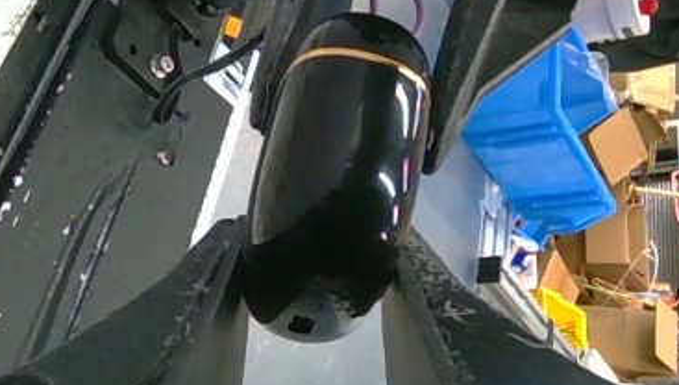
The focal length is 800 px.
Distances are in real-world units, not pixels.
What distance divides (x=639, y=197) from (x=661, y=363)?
3.084 ft

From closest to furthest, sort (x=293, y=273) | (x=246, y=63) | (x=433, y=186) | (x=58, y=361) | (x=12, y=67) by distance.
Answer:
(x=58, y=361), (x=293, y=273), (x=12, y=67), (x=246, y=63), (x=433, y=186)

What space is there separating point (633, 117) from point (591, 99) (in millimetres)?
2350

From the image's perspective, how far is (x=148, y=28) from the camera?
1.502 ft

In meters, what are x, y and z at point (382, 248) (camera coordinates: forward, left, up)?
(0.109, -0.006, -0.007)

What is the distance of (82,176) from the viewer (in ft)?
1.355

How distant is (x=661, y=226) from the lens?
3.878 m

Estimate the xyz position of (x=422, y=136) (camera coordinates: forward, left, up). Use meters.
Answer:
(0.114, -0.012, 0.008)

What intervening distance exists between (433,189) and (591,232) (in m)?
2.976

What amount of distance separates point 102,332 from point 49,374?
0.047ft

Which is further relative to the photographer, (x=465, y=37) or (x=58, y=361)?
(x=465, y=37)

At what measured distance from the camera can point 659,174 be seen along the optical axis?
3.971 meters

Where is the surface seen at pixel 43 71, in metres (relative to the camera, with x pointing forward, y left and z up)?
(0.407, 0.154, 0.063)

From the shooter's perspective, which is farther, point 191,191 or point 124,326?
point 191,191

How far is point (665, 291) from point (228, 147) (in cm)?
343.1

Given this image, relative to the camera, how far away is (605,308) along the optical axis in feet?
10.790

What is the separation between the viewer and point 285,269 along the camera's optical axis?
110mm

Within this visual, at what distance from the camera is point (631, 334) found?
316.2 cm

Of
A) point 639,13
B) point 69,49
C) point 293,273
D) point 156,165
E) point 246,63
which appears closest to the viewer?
point 293,273

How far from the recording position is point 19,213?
380mm

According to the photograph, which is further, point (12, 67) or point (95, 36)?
point (95, 36)

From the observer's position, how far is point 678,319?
3410 millimetres

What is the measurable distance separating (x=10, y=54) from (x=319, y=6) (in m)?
0.299
